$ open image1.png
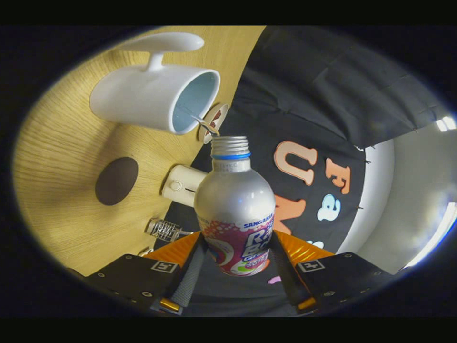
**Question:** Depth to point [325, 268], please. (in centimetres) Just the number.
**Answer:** 5.9

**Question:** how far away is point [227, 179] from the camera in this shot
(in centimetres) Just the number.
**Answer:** 10.4

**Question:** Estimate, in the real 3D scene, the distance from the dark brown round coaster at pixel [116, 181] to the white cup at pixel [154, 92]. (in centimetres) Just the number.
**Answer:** 16.3

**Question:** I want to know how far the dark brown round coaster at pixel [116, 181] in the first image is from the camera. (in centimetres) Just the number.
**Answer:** 17.6

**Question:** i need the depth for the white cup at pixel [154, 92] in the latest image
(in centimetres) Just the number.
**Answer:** 7.9

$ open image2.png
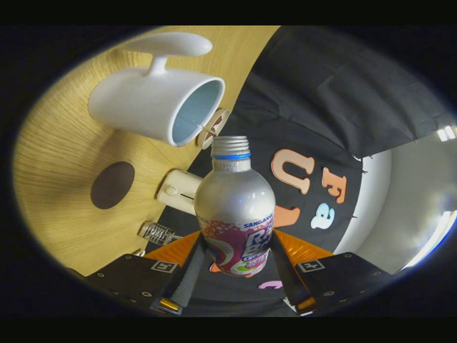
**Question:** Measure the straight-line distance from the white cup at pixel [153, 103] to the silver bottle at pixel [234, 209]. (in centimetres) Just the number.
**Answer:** 9.6

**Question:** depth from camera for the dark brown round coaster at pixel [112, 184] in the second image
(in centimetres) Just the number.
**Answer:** 17.5

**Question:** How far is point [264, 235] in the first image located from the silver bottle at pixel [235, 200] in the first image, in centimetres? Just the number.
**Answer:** 4.7

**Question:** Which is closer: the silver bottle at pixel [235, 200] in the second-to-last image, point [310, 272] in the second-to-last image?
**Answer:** point [310, 272] in the second-to-last image

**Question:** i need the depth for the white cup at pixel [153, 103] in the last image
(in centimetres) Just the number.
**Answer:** 8.4

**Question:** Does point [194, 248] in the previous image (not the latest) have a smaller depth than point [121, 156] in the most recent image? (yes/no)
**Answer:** Yes

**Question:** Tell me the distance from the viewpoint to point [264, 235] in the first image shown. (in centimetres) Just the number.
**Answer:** 11.1

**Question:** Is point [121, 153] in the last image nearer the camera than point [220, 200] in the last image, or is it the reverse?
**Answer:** point [220, 200] in the last image

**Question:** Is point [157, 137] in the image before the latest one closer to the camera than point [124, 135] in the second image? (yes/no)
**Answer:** No

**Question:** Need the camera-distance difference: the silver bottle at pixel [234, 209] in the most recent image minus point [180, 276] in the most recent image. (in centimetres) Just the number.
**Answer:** 3.0

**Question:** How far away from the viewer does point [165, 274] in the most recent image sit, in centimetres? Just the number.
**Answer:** 6.1

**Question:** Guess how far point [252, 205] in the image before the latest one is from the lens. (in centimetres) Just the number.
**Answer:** 9.8

